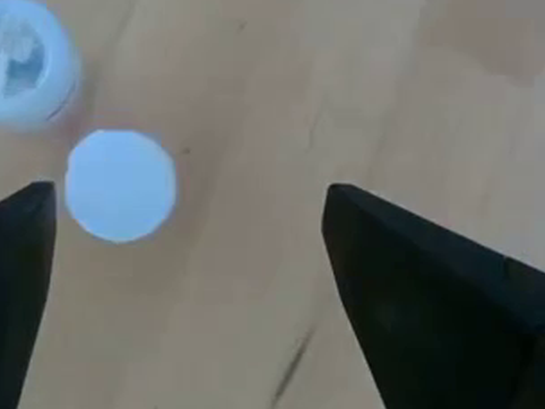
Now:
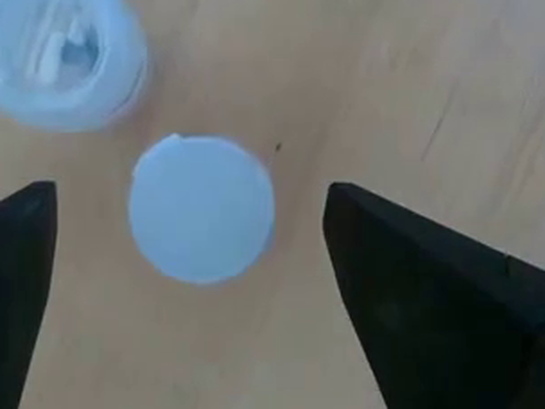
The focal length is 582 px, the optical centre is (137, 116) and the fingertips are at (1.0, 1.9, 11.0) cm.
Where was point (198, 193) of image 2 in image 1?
[118, 173]
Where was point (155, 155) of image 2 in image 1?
[84, 146]
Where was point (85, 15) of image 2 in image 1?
[28, 39]
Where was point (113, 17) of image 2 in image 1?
[56, 41]
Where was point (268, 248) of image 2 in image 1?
[173, 223]
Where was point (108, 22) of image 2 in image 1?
[51, 45]
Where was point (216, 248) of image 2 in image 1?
[131, 216]
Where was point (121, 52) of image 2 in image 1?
[59, 70]
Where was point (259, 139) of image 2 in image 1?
[170, 141]
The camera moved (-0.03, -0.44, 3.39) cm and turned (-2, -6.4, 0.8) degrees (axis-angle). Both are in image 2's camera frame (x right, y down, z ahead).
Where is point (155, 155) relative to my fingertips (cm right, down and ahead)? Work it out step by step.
In image 1: (84, 146)
Lens distortion: small
Corrected for the turn = (84, 146) rotated by (2, 6.4, -0.8) degrees = (149, 126)
Parallax in y = 126 - 155 = -29 px
Pixels from centre = 126 - 116 = 10 px
Depth = (focal length * move down - pixels from centre * move ahead) / parallax = (582 * (-0.44) - 10 * 3.39) / (-29) = (-256.08 - 33.9) / (-29) = -289.98 / (-29) = 10.0 cm
Right of the camera = (x - centre x) * depth / focal length = (155 - 137) * 10.0 / 582 = 0.3 cm
Down from the camera = (y - centre y) * depth / focal length = (155 - 116) * 10.0 / 582 = 0.7 cm
Offset = (right, down, depth) - fingertips = (0.3, 0.7, 10.0) - (1.0, 1.9, 11.0) = (-0.7, -1.2, -1.0) cm
Would closing now pinch that exact spot? maybe
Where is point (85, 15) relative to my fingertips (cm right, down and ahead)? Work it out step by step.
In image 1: (28, 39)
Lens distortion: small
Corrected for the turn = (28, 39) rotated by (2, 6.4, -0.8) degrees = (93, 21)
Parallax in x = 93 - 85 = 8 px, too small to triangulate
Depth: about 11.3 cm
Right of the camera = (x - centre x) * depth / focal length = (85 - 137) * 11.3 / 582 = -1.0 cm
Down from the camera = (y - centre y) * depth / focal length = (15 - 116) * 11.3 / 582 = -2.0 cm
Offset = (right, down, depth) - fingertips = (-1.0, -2.0, 11.3) - (1.0, 1.9, 11.0) = (-2.0, -3.9, 0.3) cm
Would closing now pinch that exact spot? no
